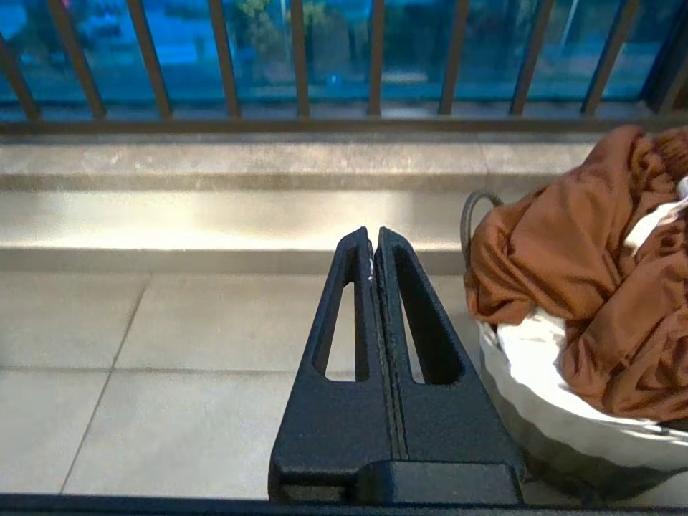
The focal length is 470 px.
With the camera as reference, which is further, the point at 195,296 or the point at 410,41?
the point at 195,296

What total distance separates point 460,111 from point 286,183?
341 millimetres

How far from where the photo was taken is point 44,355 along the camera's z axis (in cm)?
87.1

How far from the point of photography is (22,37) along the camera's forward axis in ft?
2.572

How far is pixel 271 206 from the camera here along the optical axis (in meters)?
0.895

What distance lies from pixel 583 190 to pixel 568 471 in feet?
1.186

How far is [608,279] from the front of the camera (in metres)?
0.464

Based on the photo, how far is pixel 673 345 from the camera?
43.8 centimetres

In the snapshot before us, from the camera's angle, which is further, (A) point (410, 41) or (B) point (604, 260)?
(A) point (410, 41)

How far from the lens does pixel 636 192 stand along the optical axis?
1.677 ft

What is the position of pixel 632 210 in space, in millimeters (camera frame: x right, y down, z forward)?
(303, -50, 500)

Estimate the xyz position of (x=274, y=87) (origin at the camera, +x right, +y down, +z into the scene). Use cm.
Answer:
(-13.0, -31.5, 85.5)

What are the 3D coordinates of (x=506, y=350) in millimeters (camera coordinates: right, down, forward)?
(167, 95, 488)

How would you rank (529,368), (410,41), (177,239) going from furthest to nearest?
(177,239), (410,41), (529,368)

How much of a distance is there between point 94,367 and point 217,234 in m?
0.342

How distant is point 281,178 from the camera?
0.827 m

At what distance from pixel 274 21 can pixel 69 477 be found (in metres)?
0.808

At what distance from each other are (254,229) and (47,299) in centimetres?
47.0

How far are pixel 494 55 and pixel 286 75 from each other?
1.203ft

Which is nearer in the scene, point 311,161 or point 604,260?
point 604,260

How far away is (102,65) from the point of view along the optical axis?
81.9 centimetres

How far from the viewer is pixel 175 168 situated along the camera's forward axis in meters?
0.824

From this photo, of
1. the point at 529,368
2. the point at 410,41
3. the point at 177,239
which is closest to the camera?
the point at 529,368
